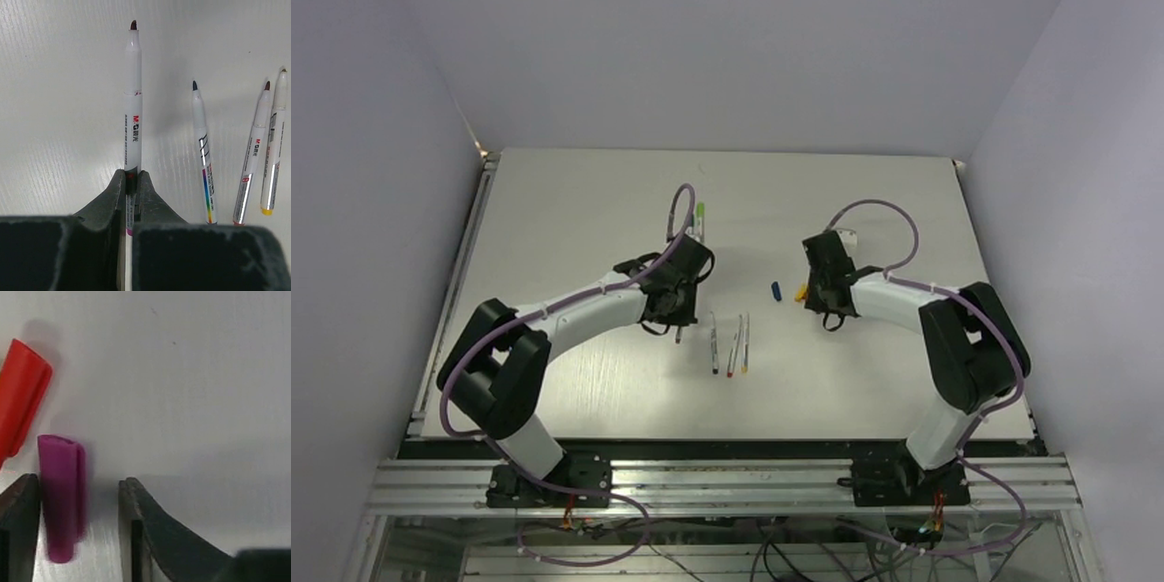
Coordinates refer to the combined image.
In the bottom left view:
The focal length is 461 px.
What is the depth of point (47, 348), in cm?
14.1
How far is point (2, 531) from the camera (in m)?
0.10
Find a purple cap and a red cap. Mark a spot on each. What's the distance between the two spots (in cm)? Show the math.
Purple cap: pixel (61, 492), depth ≈ 14.7 cm
Red cap: pixel (12, 404), depth ≈ 13.7 cm
Difference across the image ≈ 3.1 cm
Depth difference = 14.7 − 13.7 = 1.0 cm
Distance = √(difference across the image² + depth difference²) = √(3.1² + 1.0²) = 3.3 cm
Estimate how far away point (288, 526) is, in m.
0.15
